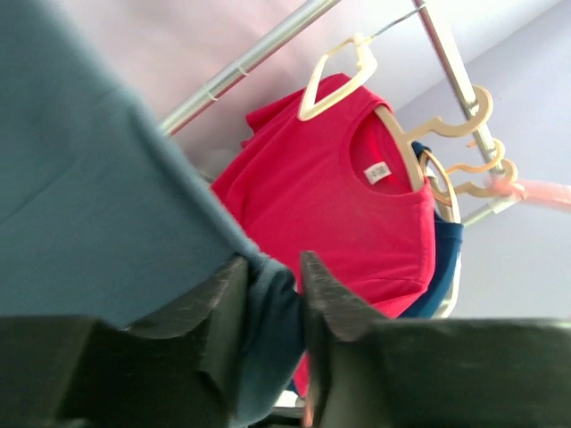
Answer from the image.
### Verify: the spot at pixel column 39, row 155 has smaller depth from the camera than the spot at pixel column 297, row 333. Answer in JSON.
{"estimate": false}

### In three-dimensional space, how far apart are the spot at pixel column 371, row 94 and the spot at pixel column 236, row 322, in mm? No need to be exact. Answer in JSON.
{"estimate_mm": 527}

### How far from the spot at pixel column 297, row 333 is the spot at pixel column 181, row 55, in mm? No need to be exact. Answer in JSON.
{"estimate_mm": 562}

